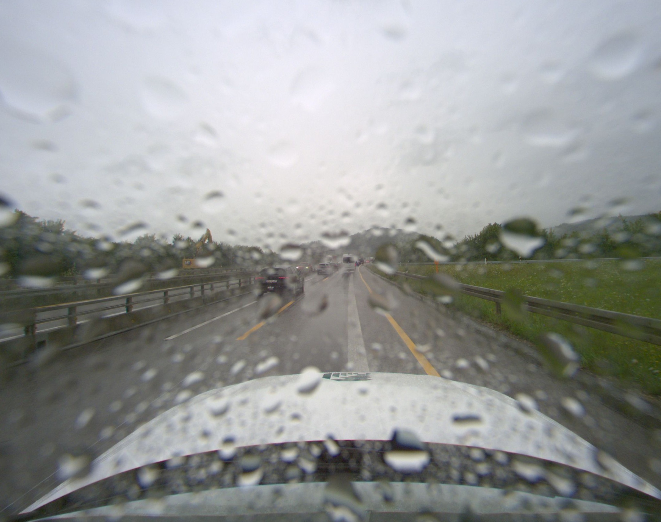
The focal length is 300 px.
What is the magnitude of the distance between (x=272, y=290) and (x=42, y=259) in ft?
133

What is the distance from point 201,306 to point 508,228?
53.5 metres

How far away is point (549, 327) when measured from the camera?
5459 millimetres

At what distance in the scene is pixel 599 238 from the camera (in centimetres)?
3453

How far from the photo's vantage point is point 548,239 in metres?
40.5

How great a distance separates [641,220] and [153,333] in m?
46.0

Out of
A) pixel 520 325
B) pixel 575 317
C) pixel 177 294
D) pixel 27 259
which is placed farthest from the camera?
pixel 27 259

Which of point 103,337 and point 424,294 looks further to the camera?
point 424,294

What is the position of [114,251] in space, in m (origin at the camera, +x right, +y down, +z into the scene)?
(-35.75, -1.51, 50.74)

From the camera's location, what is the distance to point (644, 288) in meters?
10.1

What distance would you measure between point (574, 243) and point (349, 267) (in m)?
29.8

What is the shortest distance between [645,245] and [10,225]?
71019 mm

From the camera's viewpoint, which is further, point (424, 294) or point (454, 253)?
point (454, 253)

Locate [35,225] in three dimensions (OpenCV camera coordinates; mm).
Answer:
(-35424, -4173, 37222)

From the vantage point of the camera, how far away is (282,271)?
13.1 meters

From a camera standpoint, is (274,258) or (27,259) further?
(27,259)

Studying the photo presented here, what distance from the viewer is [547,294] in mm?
11540

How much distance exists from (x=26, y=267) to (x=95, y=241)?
12.5 m

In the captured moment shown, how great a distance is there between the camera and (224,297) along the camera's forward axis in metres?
13.1

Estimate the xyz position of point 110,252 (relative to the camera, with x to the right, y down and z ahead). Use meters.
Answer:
(-34.46, -1.27, 48.22)

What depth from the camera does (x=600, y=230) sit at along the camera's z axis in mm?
34293

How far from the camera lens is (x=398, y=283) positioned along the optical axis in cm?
2026

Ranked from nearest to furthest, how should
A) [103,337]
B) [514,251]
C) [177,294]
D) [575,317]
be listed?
[575,317]
[103,337]
[177,294]
[514,251]
